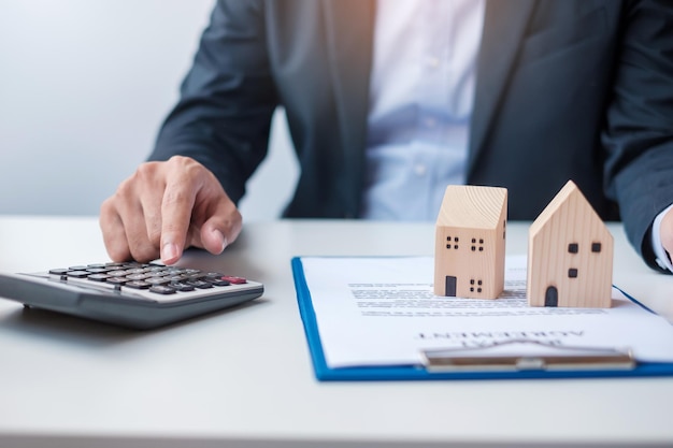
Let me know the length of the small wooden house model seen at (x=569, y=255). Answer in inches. 3.1 inches
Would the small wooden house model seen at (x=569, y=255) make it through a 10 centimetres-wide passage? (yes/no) yes
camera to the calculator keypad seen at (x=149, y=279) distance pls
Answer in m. 0.686 metres
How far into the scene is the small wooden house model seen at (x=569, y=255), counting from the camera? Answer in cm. 68.3 centimetres
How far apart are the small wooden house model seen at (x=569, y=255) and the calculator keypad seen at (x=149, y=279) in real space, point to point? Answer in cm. 26.4 centimetres
